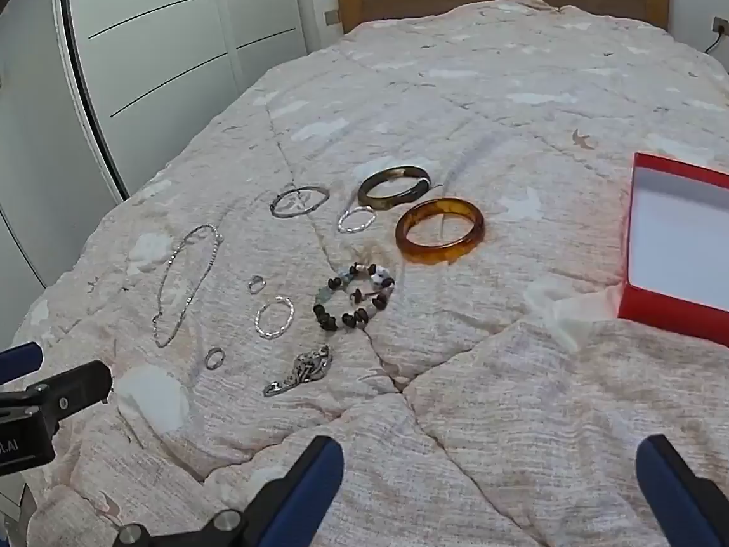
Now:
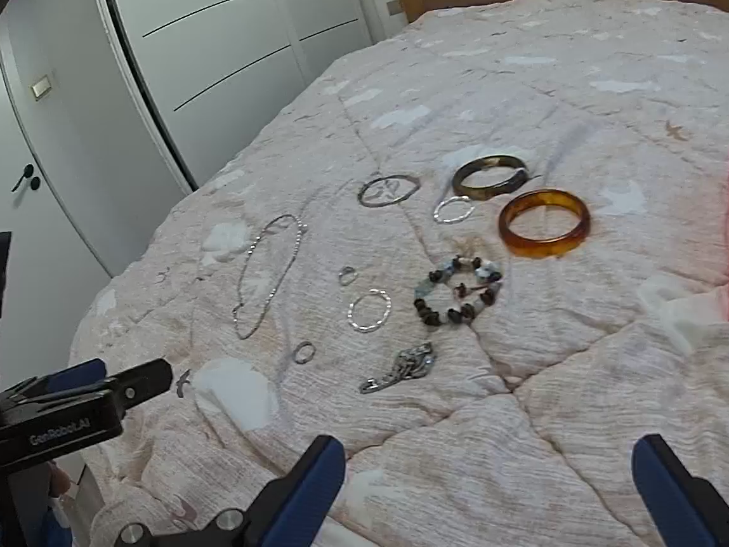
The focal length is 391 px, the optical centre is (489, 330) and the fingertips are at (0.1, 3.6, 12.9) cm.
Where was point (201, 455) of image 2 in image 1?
[124, 455]
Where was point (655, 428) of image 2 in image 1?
[534, 423]
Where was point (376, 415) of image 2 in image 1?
[276, 415]
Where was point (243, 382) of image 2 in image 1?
[160, 387]
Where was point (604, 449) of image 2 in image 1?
[484, 443]
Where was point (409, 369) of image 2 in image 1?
[307, 372]
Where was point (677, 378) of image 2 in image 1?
[561, 375]
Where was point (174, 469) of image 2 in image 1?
[100, 468]
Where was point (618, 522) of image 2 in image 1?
[499, 514]
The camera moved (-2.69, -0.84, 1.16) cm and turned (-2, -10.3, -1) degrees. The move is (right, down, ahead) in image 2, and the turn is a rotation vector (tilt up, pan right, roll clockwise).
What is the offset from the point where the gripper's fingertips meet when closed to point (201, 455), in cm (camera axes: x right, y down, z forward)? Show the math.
Match in image 1: (124, 455)
Lens distortion: too large to triangulate
Estimated depth ≈ 20.6 cm
Right of the camera ≈ -20.0 cm
Down from the camera ≈ 8.7 cm
Offset = (right, down, depth) - fingertips = (-20.0, 8.7, 20.6) - (0.1, 3.6, 12.9) = (-20.1, 5.1, 7.7) cm
Between the fingers? no
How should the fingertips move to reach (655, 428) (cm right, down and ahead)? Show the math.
Match in image 1: (534, 423)
Lens distortion: too large to triangulate
Estimated depth ≈ 18.6 cm
Right of the camera ≈ 8.6 cm
Down from the camera ≈ 5.1 cm
Offset = (right, down, depth) - fingertips = (8.6, 5.1, 18.6) - (0.1, 3.6, 12.9) = (8.5, 1.5, 5.7) cm
Between the fingers? no
